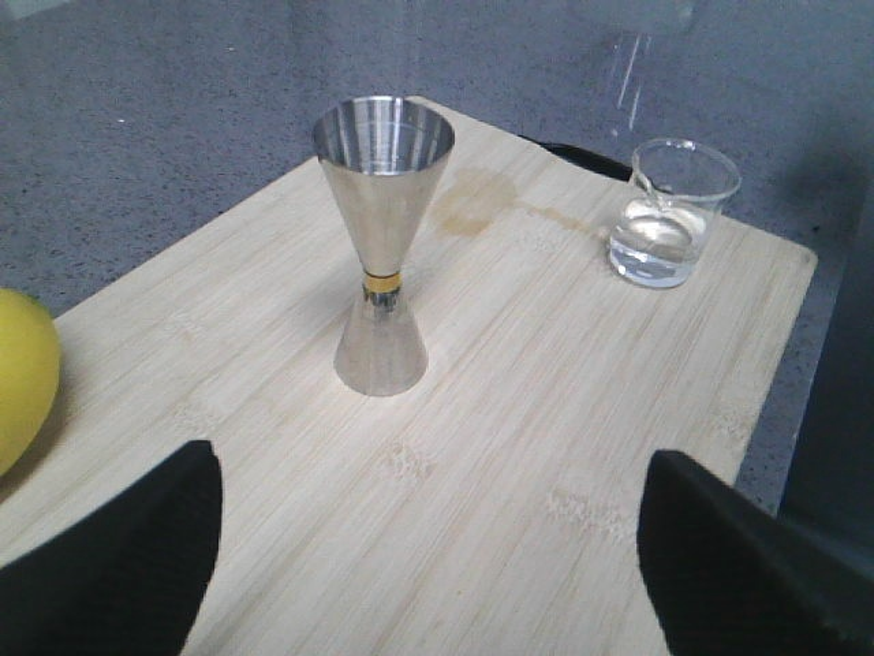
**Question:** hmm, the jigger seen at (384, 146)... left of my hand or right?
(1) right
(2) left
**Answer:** 2

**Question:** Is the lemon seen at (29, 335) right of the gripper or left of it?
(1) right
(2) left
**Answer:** 2

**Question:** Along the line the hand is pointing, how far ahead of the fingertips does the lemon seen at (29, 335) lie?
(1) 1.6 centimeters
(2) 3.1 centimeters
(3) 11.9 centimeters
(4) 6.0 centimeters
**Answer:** 3

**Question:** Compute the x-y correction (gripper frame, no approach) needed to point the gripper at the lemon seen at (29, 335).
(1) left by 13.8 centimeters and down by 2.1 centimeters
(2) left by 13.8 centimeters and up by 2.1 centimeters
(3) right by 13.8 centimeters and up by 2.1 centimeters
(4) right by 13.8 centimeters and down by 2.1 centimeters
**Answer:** 1

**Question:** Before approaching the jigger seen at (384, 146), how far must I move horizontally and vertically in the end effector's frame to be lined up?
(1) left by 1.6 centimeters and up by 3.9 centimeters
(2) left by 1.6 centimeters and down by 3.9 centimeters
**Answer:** 1

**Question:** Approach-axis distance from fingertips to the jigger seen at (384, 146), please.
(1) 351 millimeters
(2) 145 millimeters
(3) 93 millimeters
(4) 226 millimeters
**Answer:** 2

